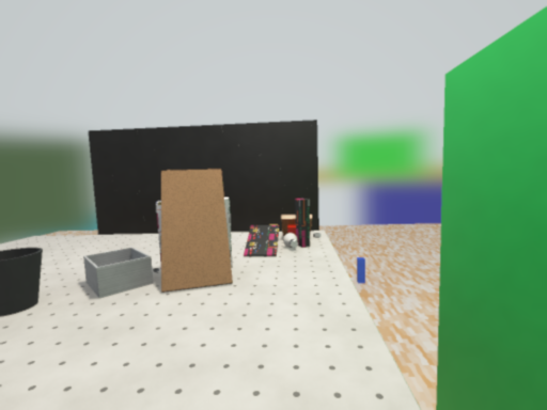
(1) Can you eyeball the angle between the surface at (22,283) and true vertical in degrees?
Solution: 9 degrees
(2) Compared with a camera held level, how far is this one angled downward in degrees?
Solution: 6 degrees
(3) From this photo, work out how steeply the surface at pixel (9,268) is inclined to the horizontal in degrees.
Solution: 81 degrees
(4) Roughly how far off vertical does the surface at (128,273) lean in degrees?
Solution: 0 degrees
